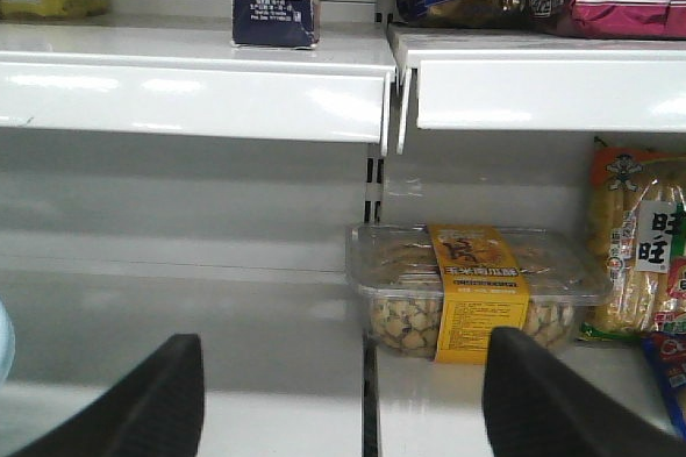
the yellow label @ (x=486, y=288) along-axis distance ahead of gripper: 343 millimetres
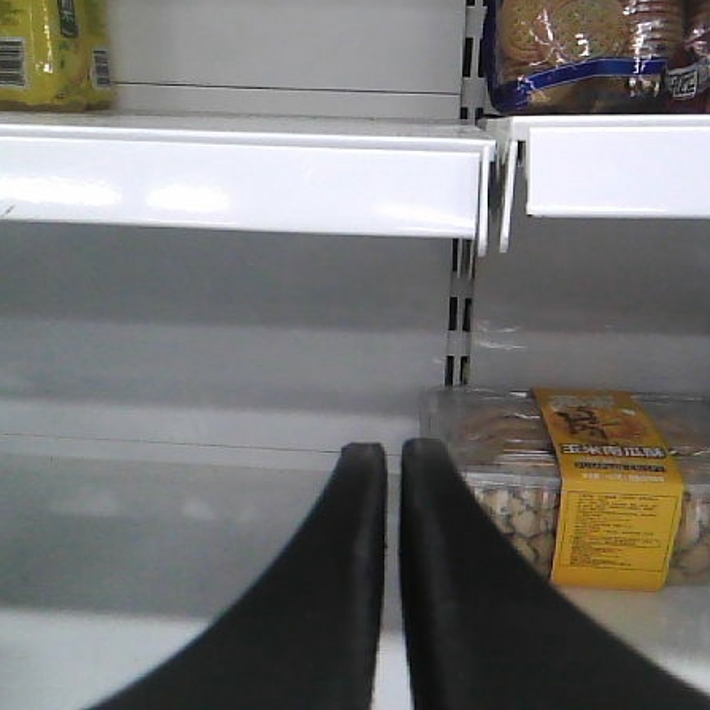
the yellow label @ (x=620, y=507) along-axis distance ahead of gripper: 302 millimetres
